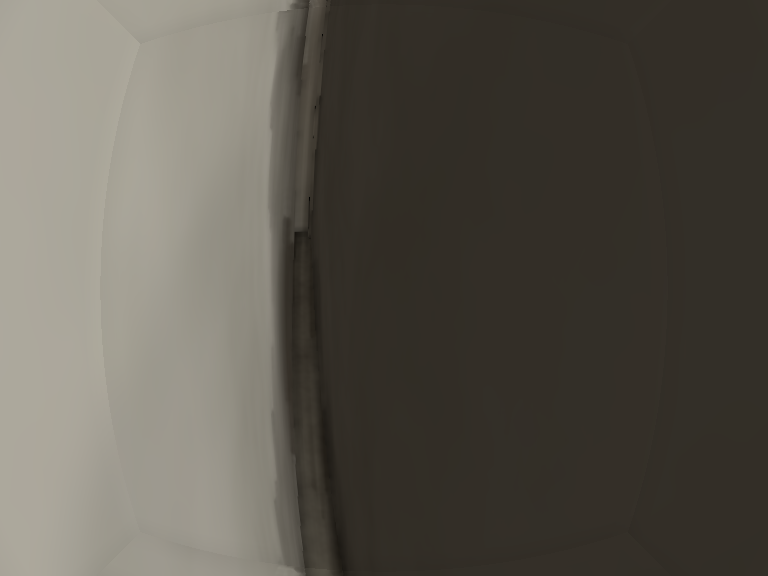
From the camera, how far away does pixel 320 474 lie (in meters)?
1.18

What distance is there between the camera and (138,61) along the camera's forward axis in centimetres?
6.2

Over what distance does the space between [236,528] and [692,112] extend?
25.3 cm

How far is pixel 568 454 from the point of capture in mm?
92

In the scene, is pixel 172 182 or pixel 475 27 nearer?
pixel 172 182

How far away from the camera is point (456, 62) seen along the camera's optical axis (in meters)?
0.16

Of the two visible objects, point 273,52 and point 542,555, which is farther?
point 273,52

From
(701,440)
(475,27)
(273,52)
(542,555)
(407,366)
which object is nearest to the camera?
(701,440)

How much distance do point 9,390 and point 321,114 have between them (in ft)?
5.89

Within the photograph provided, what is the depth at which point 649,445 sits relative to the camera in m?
0.06

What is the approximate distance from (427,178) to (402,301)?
9.6cm

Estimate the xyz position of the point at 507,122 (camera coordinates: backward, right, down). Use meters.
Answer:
(-0.124, 0.048, -0.064)

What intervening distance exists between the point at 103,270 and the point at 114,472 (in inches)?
1.75

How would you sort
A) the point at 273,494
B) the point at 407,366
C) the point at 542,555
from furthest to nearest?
the point at 273,494
the point at 407,366
the point at 542,555

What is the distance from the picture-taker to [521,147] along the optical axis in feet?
0.38

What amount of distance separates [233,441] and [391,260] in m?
0.19

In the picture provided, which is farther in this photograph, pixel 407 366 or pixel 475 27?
pixel 407 366

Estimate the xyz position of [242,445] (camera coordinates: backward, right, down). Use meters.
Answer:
(-0.219, -0.097, 0.108)

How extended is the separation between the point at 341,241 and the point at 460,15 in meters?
0.52

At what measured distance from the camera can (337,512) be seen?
924 millimetres

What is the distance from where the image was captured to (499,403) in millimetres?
134

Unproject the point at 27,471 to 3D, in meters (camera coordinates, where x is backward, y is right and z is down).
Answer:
(-0.029, -0.053, 0.027)

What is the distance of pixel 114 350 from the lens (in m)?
0.07
